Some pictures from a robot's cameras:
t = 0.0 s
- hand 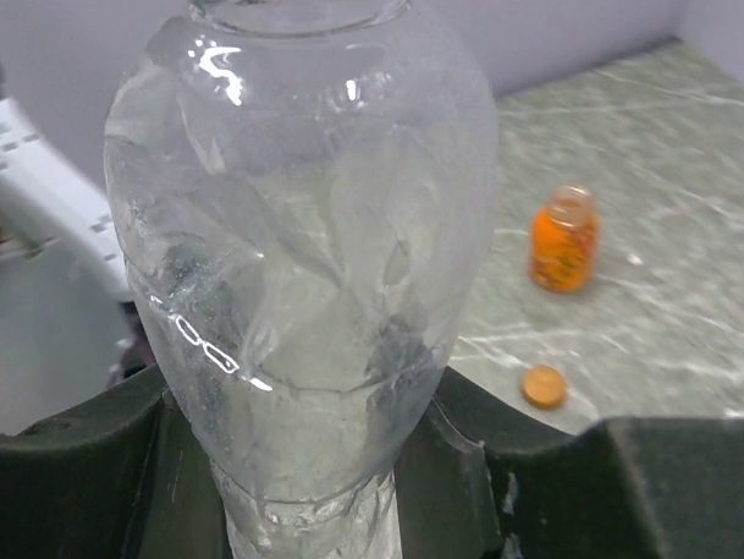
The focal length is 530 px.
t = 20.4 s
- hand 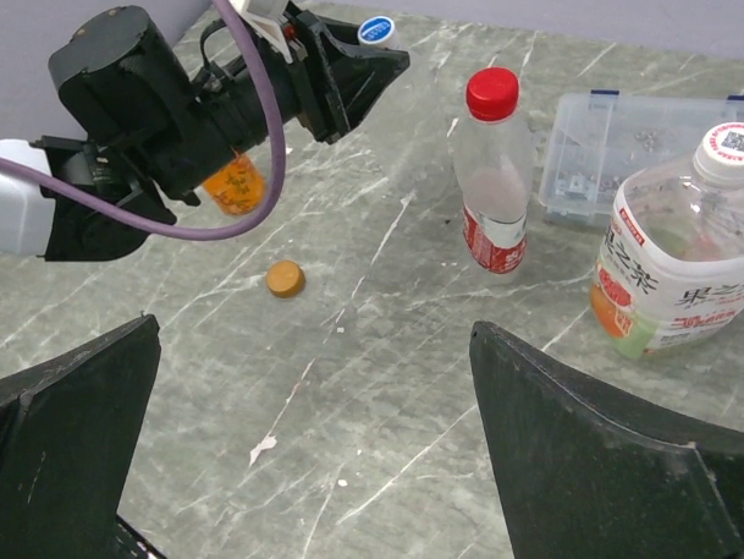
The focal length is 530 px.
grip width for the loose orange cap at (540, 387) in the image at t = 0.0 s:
1.6in
